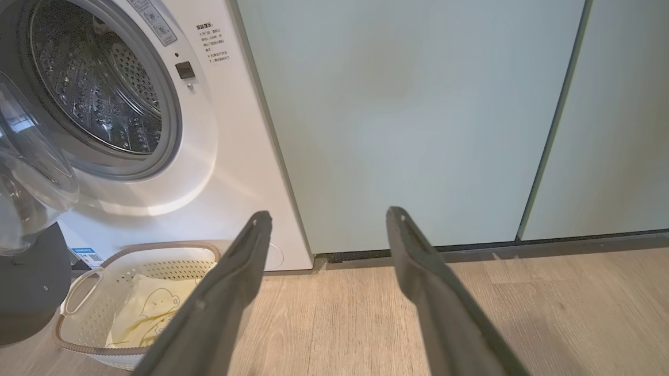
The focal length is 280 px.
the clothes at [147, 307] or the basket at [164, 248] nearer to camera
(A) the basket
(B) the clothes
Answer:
B
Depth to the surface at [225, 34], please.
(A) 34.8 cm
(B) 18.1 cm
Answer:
A
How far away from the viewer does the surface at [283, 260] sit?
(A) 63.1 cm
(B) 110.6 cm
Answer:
A
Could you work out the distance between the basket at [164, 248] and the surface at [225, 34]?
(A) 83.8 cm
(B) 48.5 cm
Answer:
B
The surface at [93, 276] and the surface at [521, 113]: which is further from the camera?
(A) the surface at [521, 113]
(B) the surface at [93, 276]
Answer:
B
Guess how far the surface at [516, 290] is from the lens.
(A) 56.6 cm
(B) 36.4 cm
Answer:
A
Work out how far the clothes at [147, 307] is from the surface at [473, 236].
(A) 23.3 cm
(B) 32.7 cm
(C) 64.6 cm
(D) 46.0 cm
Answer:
C
